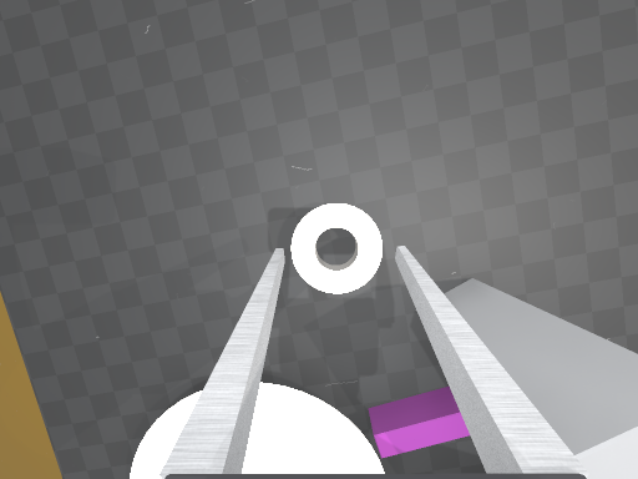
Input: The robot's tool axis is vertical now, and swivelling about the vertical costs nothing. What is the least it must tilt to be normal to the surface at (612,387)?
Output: approximately 90 deg
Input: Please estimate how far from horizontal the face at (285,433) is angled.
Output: approximately 0 deg
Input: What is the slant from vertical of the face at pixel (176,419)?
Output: approximately 60 deg
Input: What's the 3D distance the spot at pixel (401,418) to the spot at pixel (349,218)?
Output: approximately 16 centimeters
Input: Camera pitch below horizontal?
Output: approximately 83 deg
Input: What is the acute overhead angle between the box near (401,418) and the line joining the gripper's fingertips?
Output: approximately 17 deg
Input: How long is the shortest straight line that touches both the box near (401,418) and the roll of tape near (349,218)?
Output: approximately 11 centimeters
